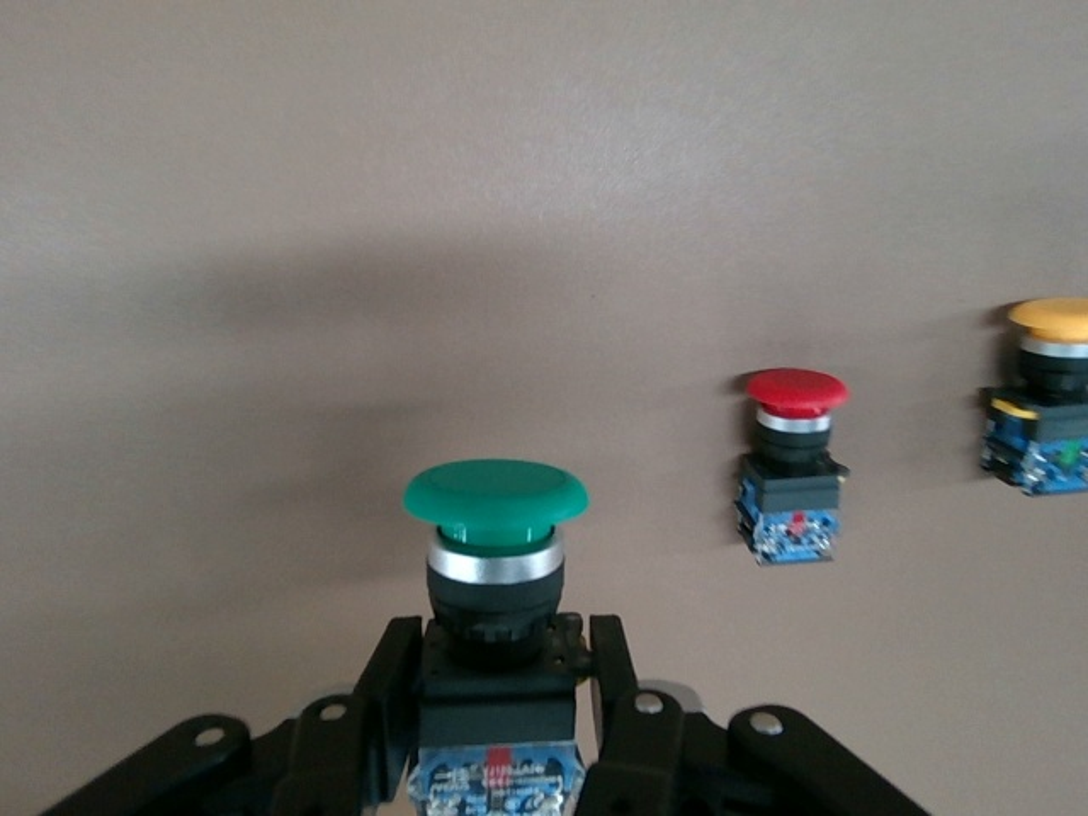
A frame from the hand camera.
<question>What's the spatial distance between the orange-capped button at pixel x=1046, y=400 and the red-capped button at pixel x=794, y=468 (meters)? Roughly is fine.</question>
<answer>0.10 m.</answer>
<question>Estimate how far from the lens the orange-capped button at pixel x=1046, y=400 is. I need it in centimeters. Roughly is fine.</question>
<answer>26 cm.</answer>
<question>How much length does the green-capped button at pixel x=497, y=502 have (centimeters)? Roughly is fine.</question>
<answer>4 cm.</answer>
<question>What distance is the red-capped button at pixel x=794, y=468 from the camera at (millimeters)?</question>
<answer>262 mm.</answer>
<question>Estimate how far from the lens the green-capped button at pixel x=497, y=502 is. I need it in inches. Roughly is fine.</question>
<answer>5 in.</answer>
